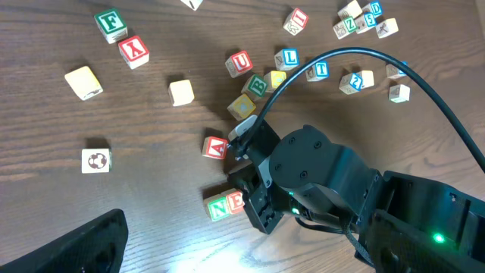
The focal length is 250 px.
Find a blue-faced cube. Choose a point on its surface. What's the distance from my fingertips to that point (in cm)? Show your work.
Where the fingertips would meet: pixel (241, 224), depth ~ 9.5 cm
Blue-faced cube: pixel (319, 71), depth ~ 46.1 cm
Forward = object depth - fingertip depth = 46.1 - 9.5 = 36.6 cm
Right of the fingertips ~ 14.2 cm
Down from the fingertips ~ -15.6 cm
Distance = sqrt(forward**2 + right**2 + down**2) = sqrt(36.6**2 + 14.2**2 + (-15.6)**2) = 42.2 cm
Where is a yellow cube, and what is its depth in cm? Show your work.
Pixel: (241, 107)
Opposite edges: (233, 115), (250, 100)
Size in pixels = sqrt((250 - 233)**2 + (115 - 100)**2) = 23 px
Actual size ~ 3.7 cm
Depth = focal length * actual size / size in pixels = 250 * 3.7 / 23 = 40.2 cm
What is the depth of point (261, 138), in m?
0.291
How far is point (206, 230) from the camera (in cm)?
39.2
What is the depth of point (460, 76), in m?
0.689
